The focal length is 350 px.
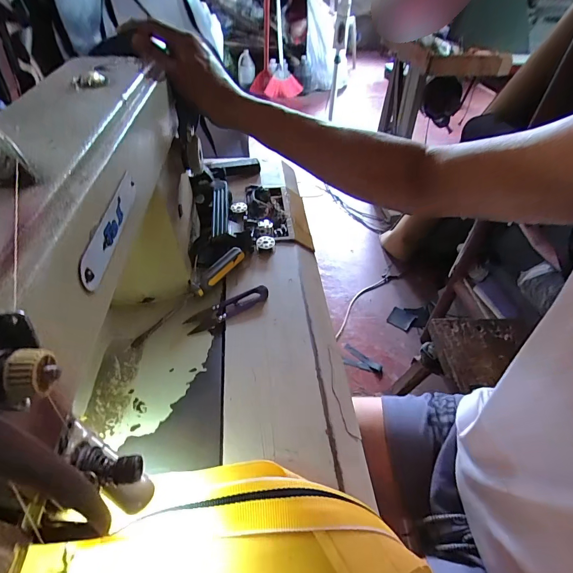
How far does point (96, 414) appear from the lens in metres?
0.310

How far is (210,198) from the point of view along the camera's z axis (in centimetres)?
49.8

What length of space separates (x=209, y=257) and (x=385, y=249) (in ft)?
4.448

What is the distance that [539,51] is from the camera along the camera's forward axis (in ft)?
3.120

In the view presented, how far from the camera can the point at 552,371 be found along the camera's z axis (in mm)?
264

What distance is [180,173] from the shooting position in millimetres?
406

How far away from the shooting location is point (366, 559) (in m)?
0.222

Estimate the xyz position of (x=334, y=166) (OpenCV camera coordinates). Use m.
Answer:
(0.058, -0.145, 0.419)

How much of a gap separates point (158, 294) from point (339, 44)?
7.041 feet

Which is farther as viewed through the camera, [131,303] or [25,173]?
[131,303]

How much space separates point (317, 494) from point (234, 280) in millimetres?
265

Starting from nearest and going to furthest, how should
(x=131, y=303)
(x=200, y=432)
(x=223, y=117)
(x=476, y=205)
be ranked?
(x=200, y=432), (x=476, y=205), (x=131, y=303), (x=223, y=117)

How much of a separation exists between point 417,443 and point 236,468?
33.2cm

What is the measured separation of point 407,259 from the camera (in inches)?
64.55

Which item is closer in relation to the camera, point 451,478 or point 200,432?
point 200,432

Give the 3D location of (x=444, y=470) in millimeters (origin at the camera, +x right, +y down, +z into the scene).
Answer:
(194, 227, 427)

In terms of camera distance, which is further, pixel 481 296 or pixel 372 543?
pixel 481 296

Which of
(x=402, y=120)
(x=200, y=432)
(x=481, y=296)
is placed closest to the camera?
(x=200, y=432)

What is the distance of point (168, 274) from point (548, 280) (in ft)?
2.611

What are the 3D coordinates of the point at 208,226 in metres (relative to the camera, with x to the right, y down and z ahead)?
(-0.116, -0.089, 0.518)

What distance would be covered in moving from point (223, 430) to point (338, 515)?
0.115 meters

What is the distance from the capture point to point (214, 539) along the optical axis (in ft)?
0.799

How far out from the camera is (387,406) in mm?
520
